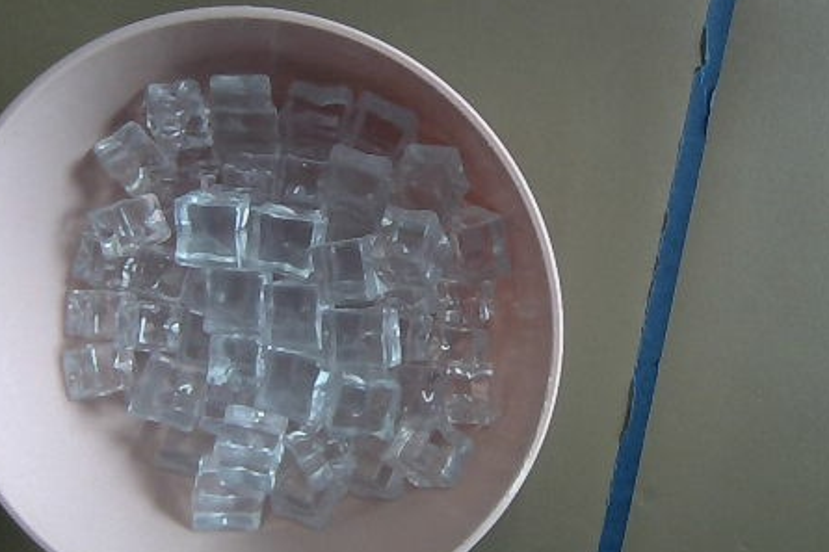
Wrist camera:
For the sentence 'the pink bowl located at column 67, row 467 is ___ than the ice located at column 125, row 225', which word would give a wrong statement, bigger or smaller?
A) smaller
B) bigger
A
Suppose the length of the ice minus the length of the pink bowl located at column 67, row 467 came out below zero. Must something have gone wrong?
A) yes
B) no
B
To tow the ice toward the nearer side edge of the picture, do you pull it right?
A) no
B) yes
A
